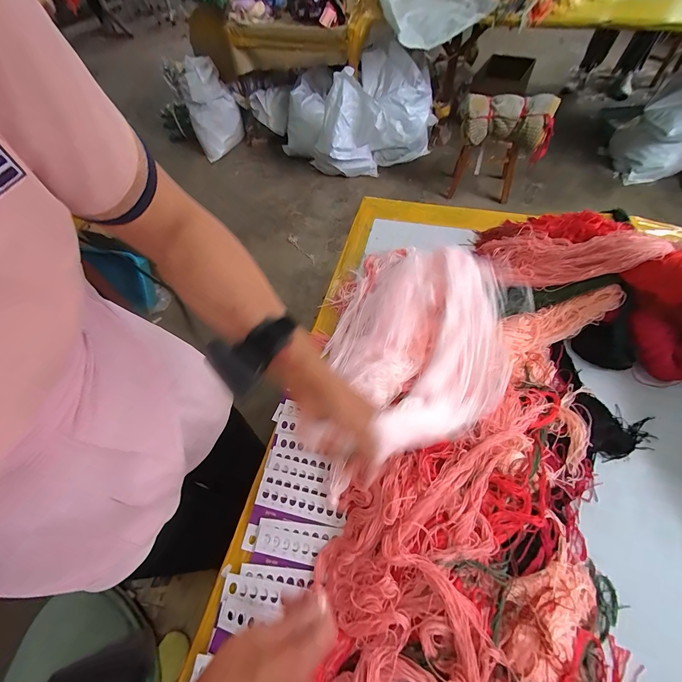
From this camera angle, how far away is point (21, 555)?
294 millimetres

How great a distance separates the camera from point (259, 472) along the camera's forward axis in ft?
1.510

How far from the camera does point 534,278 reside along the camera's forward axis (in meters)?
0.540

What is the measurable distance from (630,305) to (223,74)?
2799mm

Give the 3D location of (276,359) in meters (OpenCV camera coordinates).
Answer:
(-0.065, 0.019, 0.311)

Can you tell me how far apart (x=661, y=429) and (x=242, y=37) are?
2.646m

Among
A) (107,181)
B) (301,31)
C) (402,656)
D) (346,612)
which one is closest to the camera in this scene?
(107,181)

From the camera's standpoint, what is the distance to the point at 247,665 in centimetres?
26.1

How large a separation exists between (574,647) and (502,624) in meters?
0.080

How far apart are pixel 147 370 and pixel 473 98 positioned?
5.872 ft

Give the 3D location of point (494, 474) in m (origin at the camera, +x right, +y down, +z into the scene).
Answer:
(0.192, 0.168, 0.388)

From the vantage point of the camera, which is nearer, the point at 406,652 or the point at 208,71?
the point at 406,652

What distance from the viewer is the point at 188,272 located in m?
0.320

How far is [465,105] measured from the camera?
4.967 ft

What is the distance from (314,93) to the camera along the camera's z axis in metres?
1.939

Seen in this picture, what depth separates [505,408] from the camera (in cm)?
42.8

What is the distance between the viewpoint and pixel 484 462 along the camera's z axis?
15.31 inches

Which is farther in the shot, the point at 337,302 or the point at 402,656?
the point at 337,302

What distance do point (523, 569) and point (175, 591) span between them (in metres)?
0.633

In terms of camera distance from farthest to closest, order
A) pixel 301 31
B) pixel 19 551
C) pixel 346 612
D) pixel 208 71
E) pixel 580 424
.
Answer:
1. pixel 208 71
2. pixel 301 31
3. pixel 580 424
4. pixel 346 612
5. pixel 19 551

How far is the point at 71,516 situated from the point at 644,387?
783 mm

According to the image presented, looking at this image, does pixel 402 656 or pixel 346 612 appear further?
pixel 346 612

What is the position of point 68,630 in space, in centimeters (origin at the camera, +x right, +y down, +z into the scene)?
(-46.9, 49.7, 53.2)
